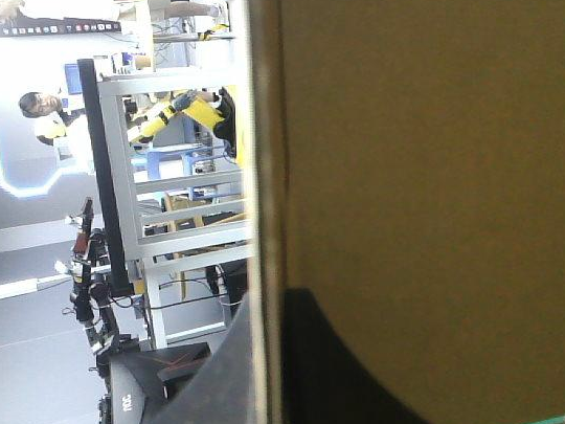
distance camera to the spot at [298, 336] ... 0.1 m
the spot at [206, 157] z-depth ... 4.3 m
the spot at [57, 307] vs the spot at [81, 186] nearer ... the spot at [57, 307]
the spot at [163, 387] depth (from camera) ... 1.6 m
the spot at [0, 400] distance to camera ... 3.4 m
